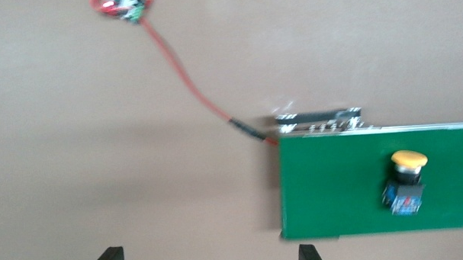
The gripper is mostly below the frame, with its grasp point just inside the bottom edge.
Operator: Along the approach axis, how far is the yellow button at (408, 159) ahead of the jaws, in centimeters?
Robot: About 21.7 cm along the axis.
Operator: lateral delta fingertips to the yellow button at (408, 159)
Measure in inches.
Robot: Just about 9.4 in to the right.
